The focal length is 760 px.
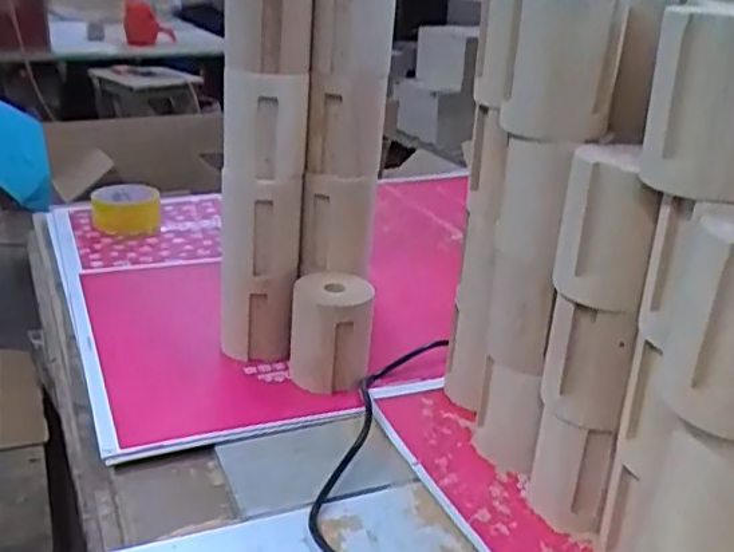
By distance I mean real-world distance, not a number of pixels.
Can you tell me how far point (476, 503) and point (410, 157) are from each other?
1.51 m

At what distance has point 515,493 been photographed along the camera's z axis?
0.65 meters

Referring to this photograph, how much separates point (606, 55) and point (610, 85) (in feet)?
0.08

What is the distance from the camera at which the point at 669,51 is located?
44.1cm

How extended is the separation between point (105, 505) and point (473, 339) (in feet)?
1.17

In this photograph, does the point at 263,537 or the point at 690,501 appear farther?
the point at 263,537

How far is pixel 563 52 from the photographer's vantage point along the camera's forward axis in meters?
0.54

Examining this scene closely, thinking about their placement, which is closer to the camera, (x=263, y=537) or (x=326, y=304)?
(x=263, y=537)

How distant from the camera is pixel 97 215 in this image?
3.687ft

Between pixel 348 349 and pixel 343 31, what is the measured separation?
1.062 ft

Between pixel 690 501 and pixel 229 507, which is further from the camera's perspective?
pixel 229 507

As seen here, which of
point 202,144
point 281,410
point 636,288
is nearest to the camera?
point 636,288

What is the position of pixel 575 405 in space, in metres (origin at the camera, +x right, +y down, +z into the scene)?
(0.157, 0.097, 0.570)

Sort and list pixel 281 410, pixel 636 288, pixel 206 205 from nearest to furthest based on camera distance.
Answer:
pixel 636 288, pixel 281 410, pixel 206 205

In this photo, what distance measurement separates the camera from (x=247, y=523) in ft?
1.92

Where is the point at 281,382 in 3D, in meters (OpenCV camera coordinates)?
(-0.088, 0.111, 0.786)

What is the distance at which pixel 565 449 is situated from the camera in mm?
590

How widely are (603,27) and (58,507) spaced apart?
84.3 centimetres

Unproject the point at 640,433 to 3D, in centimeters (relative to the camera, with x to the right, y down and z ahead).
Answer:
(18.6, 10.7, 51.4)

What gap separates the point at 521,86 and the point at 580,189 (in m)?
0.10

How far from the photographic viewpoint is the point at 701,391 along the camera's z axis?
0.40 m

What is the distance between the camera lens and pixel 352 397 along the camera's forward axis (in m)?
0.75

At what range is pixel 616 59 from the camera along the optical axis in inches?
22.20
